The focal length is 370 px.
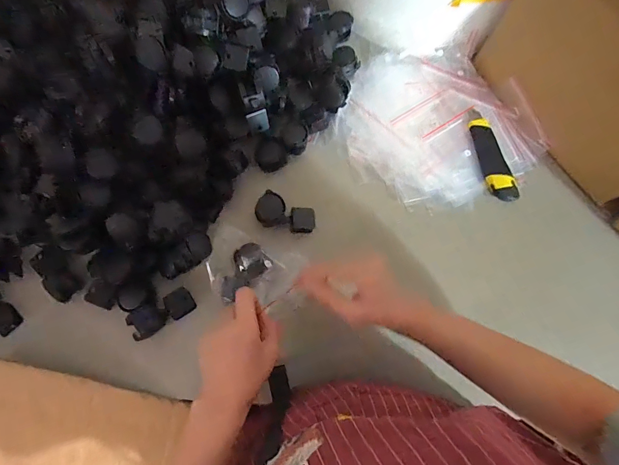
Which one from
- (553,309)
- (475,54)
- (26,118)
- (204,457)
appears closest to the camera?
(204,457)

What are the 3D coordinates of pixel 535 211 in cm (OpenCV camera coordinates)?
(33.8, -3.1, 58.8)

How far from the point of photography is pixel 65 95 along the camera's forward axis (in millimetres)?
426

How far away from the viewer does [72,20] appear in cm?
48.1

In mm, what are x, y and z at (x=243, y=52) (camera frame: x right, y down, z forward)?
(-99, -263, 531)

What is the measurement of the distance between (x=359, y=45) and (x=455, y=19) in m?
0.15

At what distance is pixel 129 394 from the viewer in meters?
0.45

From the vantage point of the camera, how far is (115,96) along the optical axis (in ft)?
1.41

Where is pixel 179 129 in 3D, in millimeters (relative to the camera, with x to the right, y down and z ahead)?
(-171, -135, 468)

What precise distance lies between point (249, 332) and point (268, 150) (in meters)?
0.29

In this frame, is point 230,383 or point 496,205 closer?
point 230,383

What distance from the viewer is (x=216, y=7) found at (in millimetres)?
510

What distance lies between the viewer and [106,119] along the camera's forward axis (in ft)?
1.41

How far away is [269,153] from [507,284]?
40.2 centimetres

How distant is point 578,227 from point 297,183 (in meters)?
0.43

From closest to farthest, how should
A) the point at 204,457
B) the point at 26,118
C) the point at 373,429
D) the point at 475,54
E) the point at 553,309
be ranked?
the point at 373,429
the point at 204,457
the point at 26,118
the point at 553,309
the point at 475,54

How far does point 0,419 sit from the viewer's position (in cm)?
41.6

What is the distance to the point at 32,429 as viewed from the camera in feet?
1.40

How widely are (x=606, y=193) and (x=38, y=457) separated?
0.90m

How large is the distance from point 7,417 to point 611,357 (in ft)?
2.57

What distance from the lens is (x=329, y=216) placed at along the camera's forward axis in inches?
22.25

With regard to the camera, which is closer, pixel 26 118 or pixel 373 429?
pixel 373 429

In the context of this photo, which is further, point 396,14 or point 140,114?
point 396,14
